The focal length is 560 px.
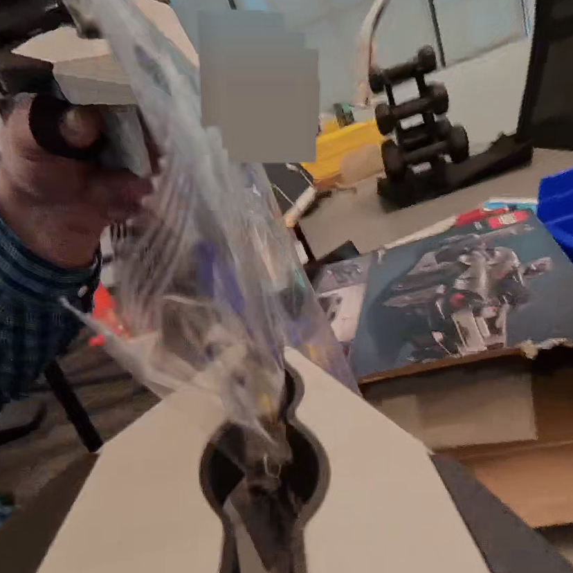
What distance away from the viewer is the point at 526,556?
7.1 centimetres

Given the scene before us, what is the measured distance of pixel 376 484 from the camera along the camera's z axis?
0.084 meters

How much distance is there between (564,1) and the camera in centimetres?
144.1

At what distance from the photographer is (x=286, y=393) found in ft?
0.379

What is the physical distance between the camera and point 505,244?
61.6 centimetres

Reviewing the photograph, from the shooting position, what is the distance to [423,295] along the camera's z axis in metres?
0.559

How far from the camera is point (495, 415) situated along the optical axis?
44.2cm
